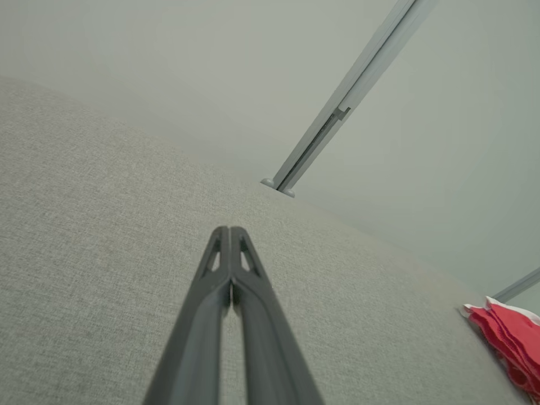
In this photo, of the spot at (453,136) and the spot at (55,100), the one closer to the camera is the spot at (55,100).
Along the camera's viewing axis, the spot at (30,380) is 11.9 cm out.
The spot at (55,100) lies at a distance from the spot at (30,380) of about 35.5 cm.
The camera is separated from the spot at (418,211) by 90.6 cm.
